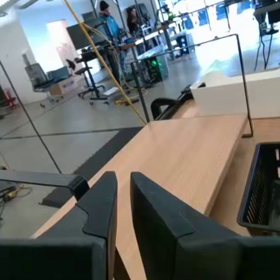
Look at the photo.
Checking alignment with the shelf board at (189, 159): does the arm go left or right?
right
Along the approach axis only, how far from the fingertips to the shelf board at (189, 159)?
26.4 cm
